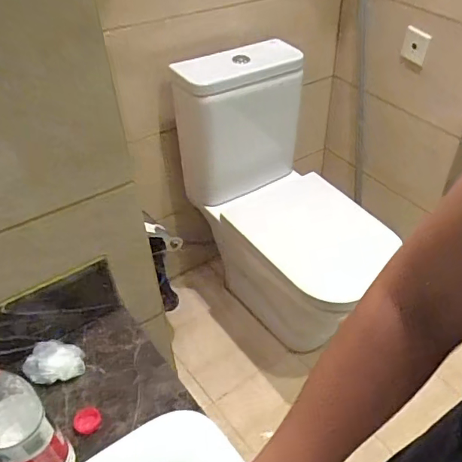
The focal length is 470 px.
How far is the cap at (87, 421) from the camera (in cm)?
63.2
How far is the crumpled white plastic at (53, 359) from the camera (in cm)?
68.2
